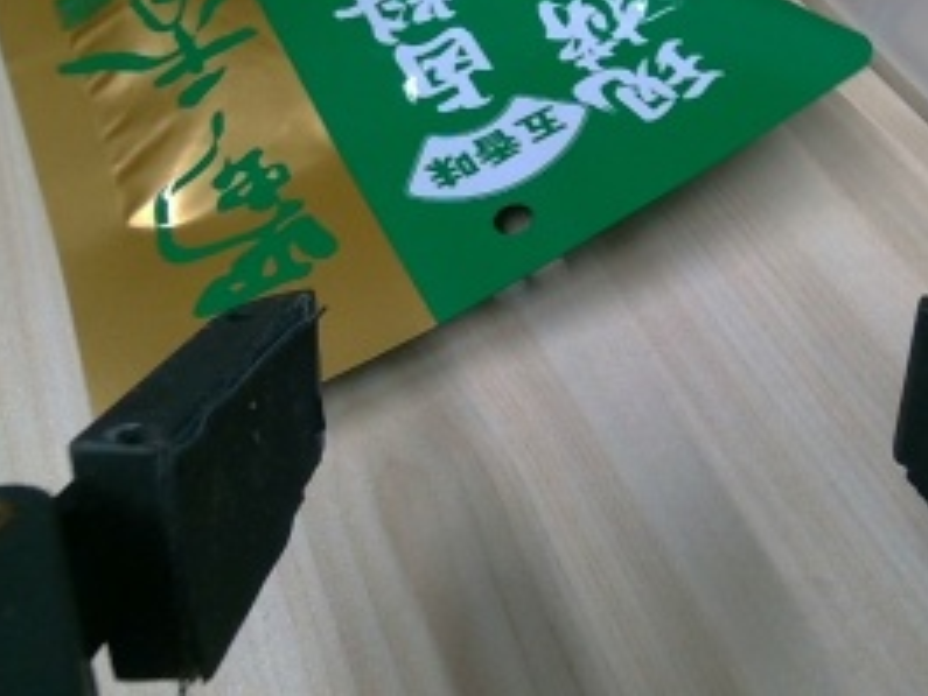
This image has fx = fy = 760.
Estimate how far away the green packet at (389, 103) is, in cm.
17.3
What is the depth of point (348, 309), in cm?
14.6
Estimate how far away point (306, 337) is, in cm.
8.7
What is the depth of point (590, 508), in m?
0.132
